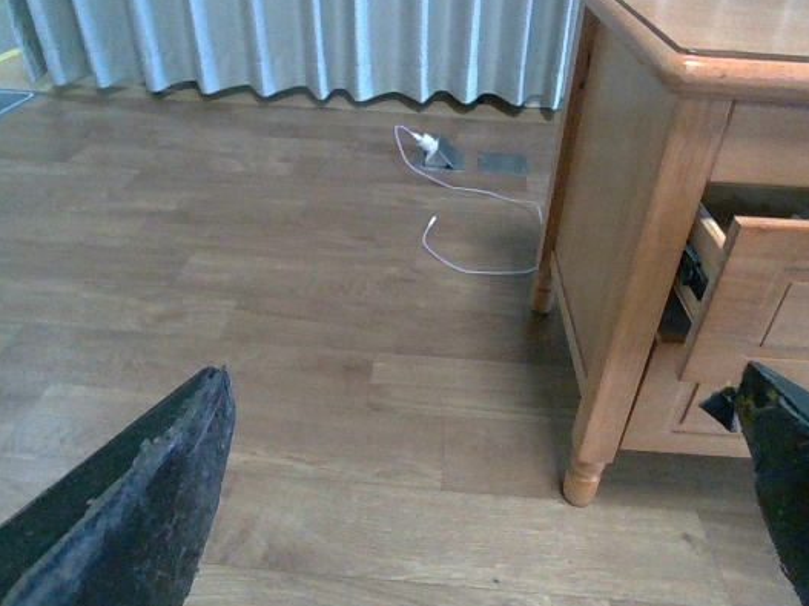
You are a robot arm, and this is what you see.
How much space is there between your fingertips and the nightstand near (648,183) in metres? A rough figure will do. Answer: About 0.41 meters.
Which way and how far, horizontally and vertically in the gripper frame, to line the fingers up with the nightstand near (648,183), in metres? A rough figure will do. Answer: Right 0.17 meters / down 0.11 meters.
